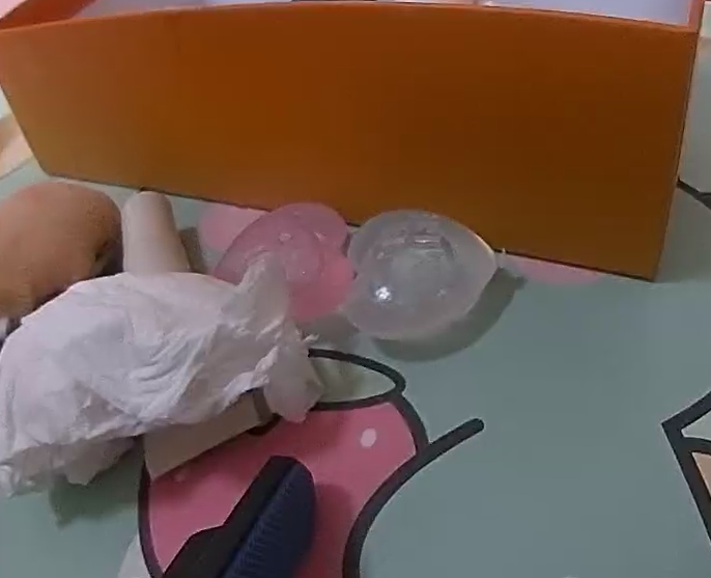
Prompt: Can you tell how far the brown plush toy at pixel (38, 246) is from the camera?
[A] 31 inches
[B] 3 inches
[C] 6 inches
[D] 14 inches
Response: C

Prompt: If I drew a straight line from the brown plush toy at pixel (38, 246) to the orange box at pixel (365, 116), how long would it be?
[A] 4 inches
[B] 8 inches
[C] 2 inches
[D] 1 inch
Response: A

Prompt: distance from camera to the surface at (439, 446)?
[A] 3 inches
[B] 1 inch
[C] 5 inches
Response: C

